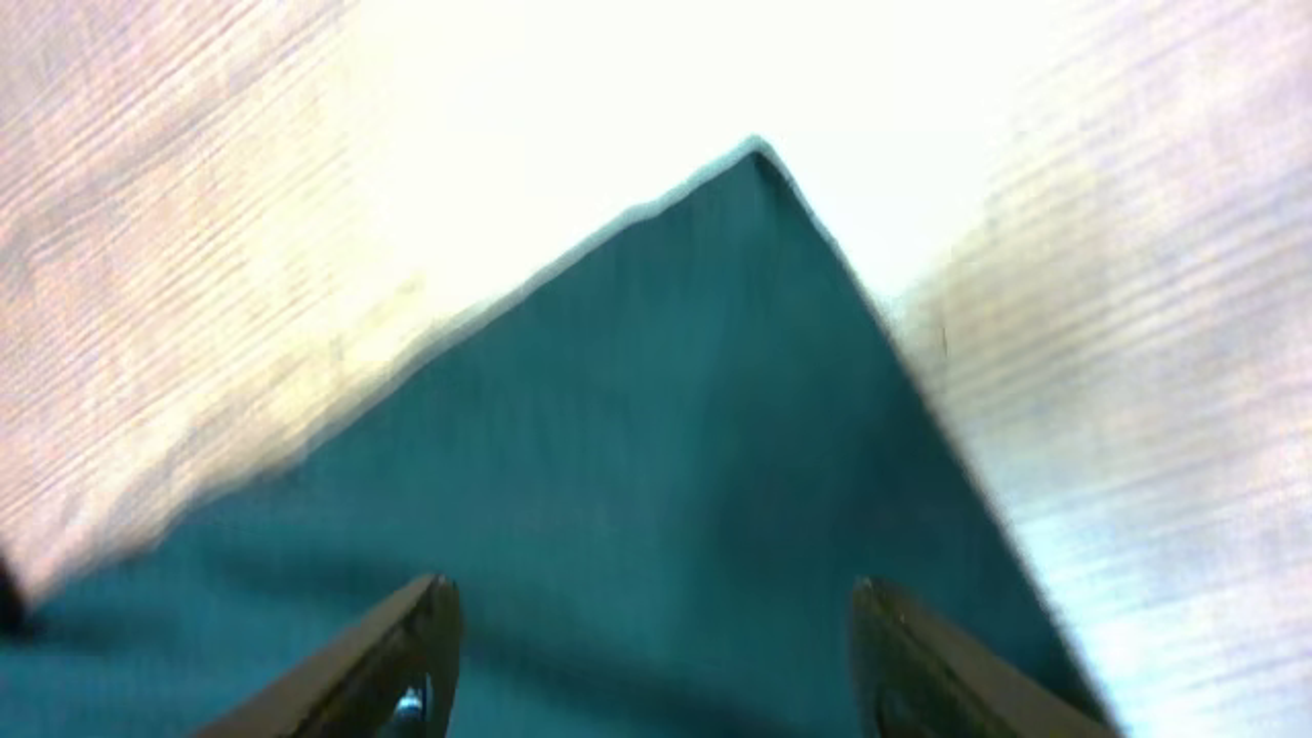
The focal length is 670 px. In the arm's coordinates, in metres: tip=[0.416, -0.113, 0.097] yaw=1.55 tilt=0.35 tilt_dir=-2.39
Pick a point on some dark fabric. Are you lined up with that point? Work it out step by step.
Dark fabric: pixel (659, 460)
Where the gripper would land: (739, 426)
Error right in the image ≈ -0.024 m
Error up in the image ≈ -0.012 m
Image right, in the arm's axes = (cos(yaw), sin(yaw)) = (cos(1.55), sin(1.55)) = (0.021, 1.000)
Image up, in the arm's axes = (-sin(yaw), cos(yaw)) = (-1.000, 0.021)
Move = error right · image right + error up · image up = -0.024 · (0.021, 1.000) + (-0.012) · (-1.000, 0.021) = (0.011, -0.024) m
Target = tip + move = (0.416, -0.113) + (0.011, -0.024) = (0.427, -0.137) m
Length of the move = √(0.011² + (-0.024)²) = 0.026 m
Lined up (within 0.02 m)? 0.026 ≥ 0.02, so no
